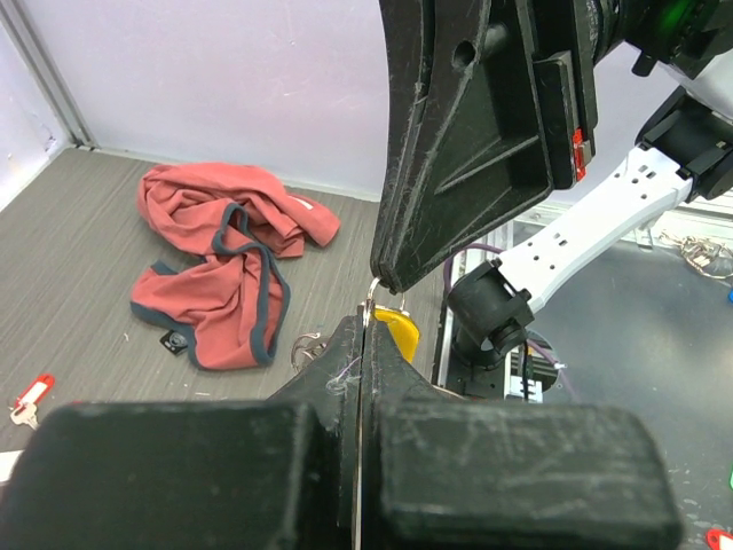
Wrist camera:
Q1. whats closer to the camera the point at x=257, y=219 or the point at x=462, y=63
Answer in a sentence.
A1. The point at x=462, y=63 sits closer.

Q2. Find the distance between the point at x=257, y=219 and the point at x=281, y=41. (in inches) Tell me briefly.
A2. Around 10.0 inches, point to point.

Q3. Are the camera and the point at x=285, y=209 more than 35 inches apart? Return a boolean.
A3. false

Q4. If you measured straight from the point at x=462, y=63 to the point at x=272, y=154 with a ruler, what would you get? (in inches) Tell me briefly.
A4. About 27.0 inches apart.

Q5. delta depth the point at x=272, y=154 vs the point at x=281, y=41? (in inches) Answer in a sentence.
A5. The point at x=272, y=154 is farther by 6.2 inches.

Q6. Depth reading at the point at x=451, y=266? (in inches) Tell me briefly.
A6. Depth: 26.0 inches.

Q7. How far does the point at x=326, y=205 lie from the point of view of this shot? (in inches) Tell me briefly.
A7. Approximately 29.0 inches.

